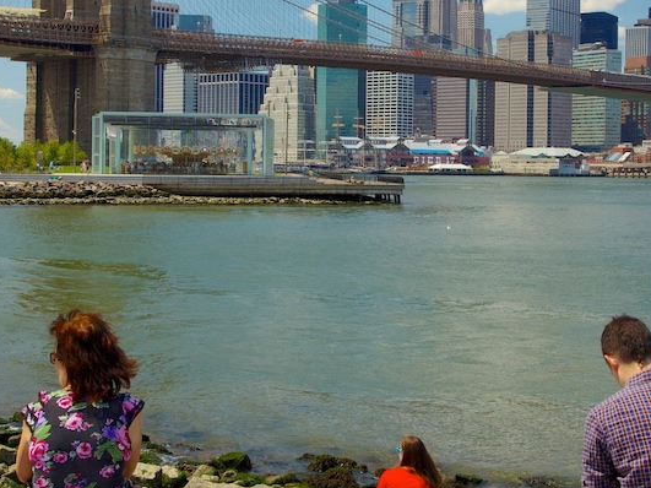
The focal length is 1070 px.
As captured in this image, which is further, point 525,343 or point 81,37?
point 81,37

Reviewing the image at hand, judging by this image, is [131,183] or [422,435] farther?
[131,183]

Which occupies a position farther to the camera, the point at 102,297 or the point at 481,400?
the point at 102,297

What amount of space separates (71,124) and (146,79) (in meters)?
6.63

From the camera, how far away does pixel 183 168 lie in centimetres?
4919

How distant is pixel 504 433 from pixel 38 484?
19.6 feet

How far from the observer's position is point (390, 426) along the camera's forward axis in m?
9.35

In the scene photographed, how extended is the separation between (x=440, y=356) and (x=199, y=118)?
3653 centimetres

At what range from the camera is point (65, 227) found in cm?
3233

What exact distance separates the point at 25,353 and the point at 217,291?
6570 mm

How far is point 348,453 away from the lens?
335 inches

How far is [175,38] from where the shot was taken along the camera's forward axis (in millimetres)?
60112

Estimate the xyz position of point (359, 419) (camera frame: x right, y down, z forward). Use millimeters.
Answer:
(311, 1577, 9604)

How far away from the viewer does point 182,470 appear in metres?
7.53

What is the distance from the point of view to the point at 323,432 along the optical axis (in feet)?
30.0

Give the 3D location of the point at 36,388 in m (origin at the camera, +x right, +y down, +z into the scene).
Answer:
(-2.83, 1.41, 10.71)

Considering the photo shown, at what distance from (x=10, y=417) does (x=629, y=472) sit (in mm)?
7136

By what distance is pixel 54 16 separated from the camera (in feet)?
202

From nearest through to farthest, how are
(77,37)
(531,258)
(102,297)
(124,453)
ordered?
(124,453) → (102,297) → (531,258) → (77,37)

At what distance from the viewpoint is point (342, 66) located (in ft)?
203

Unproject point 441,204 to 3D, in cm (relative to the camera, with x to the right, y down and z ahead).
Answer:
(621, -212, 5649)

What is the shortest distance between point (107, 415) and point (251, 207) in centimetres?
4171

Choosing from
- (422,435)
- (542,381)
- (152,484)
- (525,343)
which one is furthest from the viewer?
(525,343)
